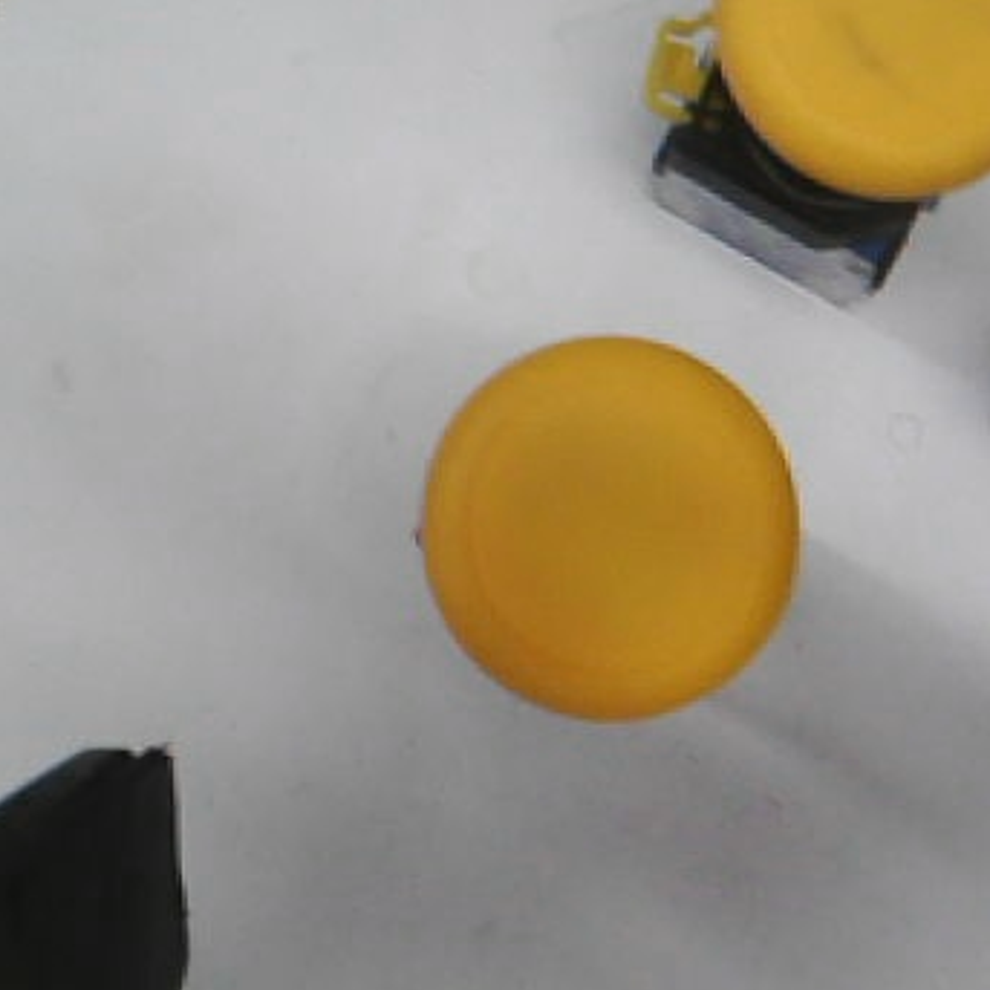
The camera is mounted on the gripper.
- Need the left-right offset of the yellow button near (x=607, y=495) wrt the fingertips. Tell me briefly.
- Around 0.6 cm left.
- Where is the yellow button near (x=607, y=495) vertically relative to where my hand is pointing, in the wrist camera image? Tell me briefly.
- Should be 2.4 cm up.
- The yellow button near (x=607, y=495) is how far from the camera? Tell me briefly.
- Depth: 14.1 cm.
